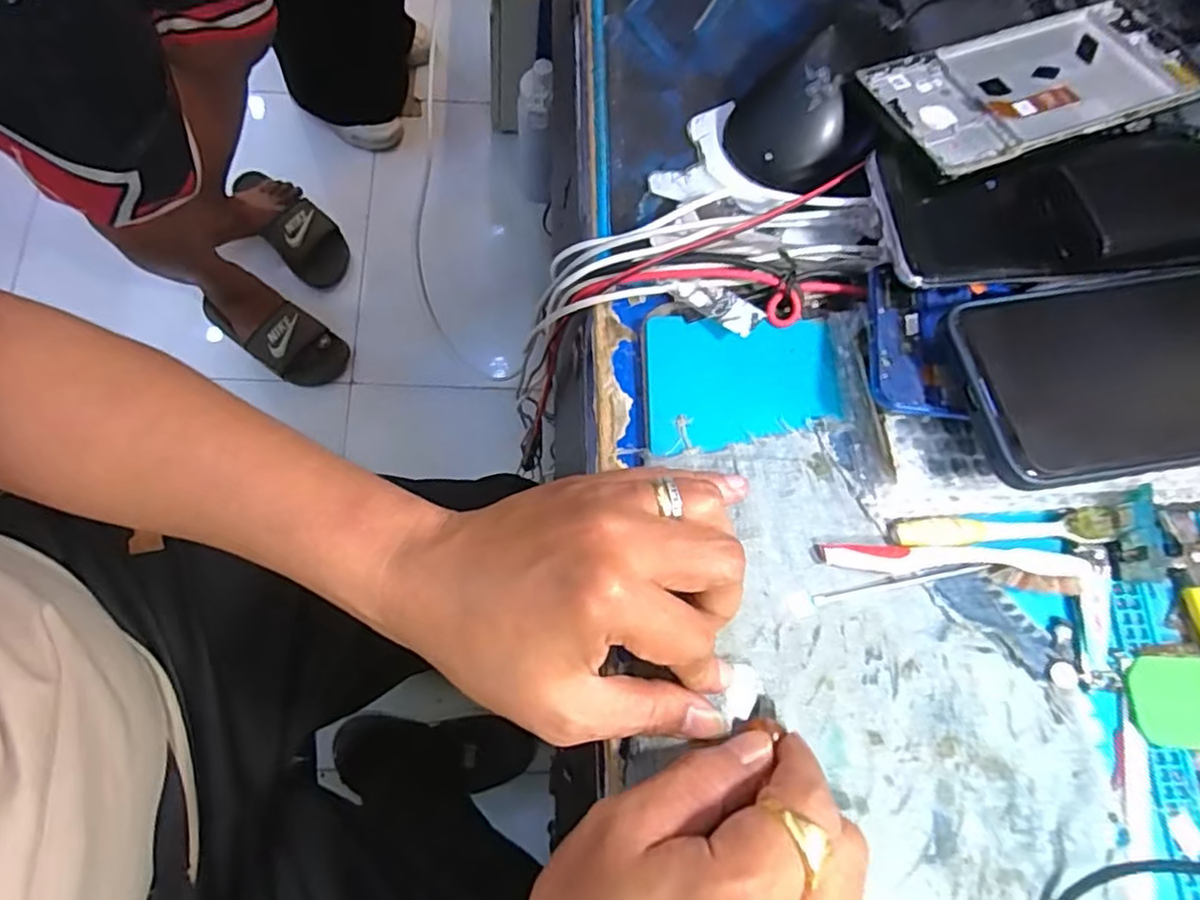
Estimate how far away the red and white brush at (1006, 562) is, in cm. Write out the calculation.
Opposite edges: (814, 549), (1093, 576)
Physical span parallel to the image plane ≈ 11.9 cm
Span in pixels = √((1093 - 814)² + (576 - 549)²) = 280 px
Focal length ≈ 660 px
Depth = focal length · physical span / span in pixels = 660 · 11.9 / 280 = 28.1 cm
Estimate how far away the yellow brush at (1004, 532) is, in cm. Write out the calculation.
Opposite edges: (891, 537), (1121, 523)
Physical span parallel to the image plane ≈ 9.9 cm
Span in pixels = √((1121 - 891)² + (537 - 523)²) = 230 px
Depth = focal length · physical span / span in pixels = 660 · 9.9 / 230 = 28.4 cm
